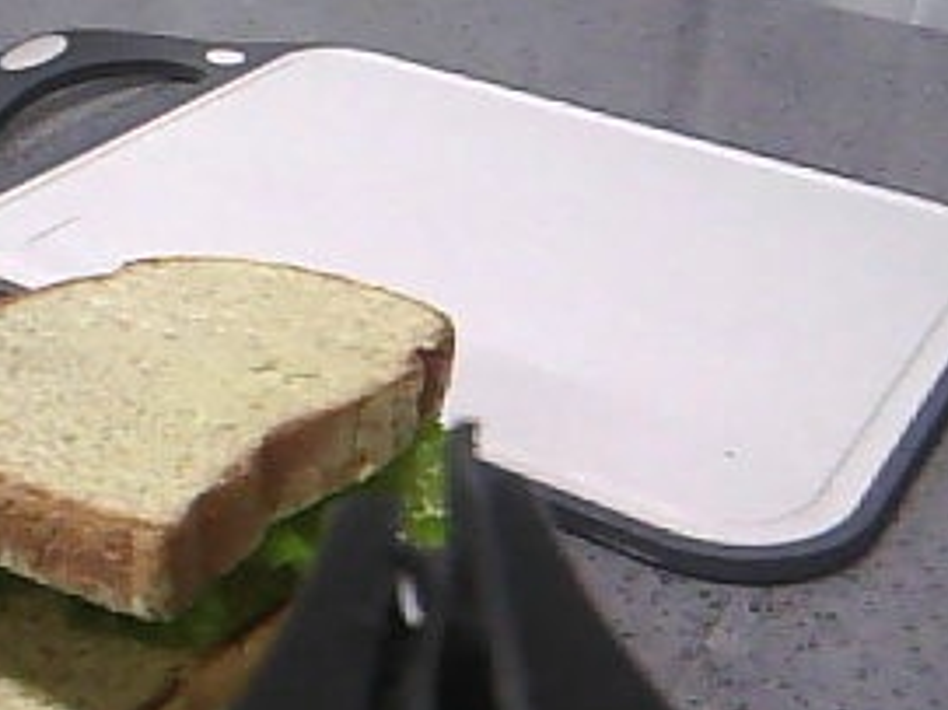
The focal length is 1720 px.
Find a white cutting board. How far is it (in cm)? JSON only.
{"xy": [715, 341], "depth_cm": 52.2}
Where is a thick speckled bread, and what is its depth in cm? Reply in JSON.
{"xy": [103, 435], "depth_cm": 34.7}
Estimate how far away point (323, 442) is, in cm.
35.8
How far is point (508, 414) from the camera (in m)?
0.481
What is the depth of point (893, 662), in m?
0.403
